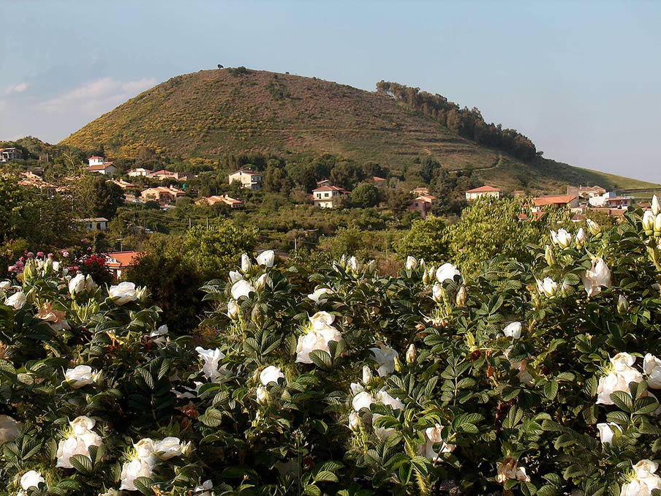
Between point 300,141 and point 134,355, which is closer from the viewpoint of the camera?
point 134,355

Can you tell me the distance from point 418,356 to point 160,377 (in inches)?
32.5

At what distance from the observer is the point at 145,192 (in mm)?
43022

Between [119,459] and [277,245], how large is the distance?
87.0ft

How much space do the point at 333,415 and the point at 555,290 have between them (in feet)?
2.71

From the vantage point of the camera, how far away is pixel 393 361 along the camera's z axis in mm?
1954

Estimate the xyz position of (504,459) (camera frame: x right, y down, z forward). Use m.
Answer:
(0.52, 0.63, 1.68)

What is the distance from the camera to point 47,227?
11051 millimetres

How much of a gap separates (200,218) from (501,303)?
1369 inches

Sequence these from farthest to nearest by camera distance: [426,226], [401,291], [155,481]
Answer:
[426,226] → [401,291] → [155,481]

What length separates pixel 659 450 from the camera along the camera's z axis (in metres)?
1.52

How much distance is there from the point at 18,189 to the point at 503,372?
12.0 m

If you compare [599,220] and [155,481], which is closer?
[155,481]

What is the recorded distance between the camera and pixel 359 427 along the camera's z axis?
5.14 feet

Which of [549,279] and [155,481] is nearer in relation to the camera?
[155,481]

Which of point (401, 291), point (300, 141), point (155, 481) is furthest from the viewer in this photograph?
point (300, 141)

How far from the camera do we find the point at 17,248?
30.0ft

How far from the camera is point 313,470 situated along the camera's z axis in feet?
5.19

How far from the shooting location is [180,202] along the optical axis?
39.7 meters

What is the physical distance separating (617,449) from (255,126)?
70.9 m

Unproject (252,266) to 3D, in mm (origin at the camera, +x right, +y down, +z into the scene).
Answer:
(-272, 65, 1956)

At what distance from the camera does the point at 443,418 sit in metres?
1.55

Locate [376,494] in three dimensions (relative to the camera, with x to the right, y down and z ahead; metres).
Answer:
(0.13, 0.72, 1.63)
